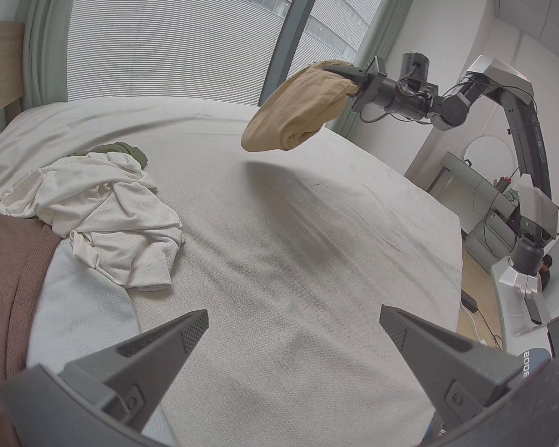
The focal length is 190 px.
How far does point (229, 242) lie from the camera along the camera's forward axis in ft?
0.819

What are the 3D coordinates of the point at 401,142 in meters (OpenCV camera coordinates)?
(1.236, -0.821, 1.552)

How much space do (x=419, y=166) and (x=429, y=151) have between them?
0.739ft

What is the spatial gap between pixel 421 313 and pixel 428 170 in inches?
93.94

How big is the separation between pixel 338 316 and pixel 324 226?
17.3cm

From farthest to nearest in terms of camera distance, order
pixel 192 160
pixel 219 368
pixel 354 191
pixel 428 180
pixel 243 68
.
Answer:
pixel 428 180, pixel 243 68, pixel 354 191, pixel 192 160, pixel 219 368

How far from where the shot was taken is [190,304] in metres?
0.174

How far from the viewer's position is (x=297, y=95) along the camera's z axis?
24.0 cm

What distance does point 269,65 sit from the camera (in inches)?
44.61

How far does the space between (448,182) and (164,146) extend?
2658 millimetres

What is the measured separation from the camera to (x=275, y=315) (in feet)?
0.632

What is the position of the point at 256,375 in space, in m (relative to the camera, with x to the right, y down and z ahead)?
(-0.023, 0.140, 0.140)

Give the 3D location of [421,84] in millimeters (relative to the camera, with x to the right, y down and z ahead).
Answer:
(267, -264, 235)

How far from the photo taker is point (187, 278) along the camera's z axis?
0.637 feet

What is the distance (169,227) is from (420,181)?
263.3 cm

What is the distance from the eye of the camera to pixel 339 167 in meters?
0.617

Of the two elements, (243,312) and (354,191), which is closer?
(243,312)

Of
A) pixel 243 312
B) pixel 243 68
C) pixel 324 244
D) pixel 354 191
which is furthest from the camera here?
pixel 243 68

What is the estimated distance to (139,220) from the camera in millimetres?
184

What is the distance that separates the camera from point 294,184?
42.5 cm

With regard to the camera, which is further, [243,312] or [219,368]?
[243,312]

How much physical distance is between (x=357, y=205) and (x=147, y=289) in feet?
1.486

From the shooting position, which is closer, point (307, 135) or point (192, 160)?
point (307, 135)
